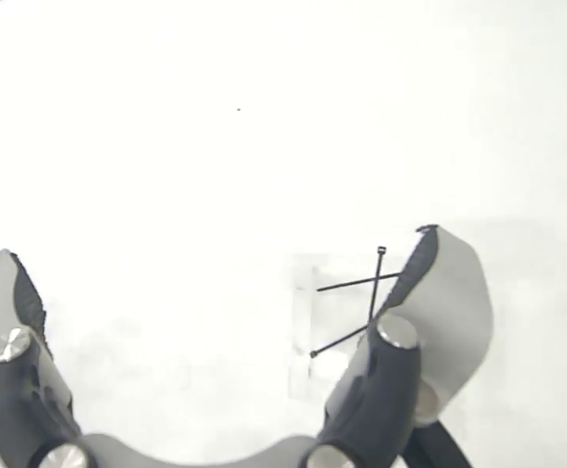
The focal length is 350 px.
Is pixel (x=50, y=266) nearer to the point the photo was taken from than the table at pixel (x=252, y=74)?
no
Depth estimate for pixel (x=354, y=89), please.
It's 29.0 cm away.
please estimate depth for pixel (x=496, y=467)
Roughly 22.4 cm from the viewpoint.
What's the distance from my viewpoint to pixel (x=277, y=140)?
About 30.6 cm.
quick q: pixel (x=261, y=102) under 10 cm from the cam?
no
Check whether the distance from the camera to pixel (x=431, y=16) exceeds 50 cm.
no
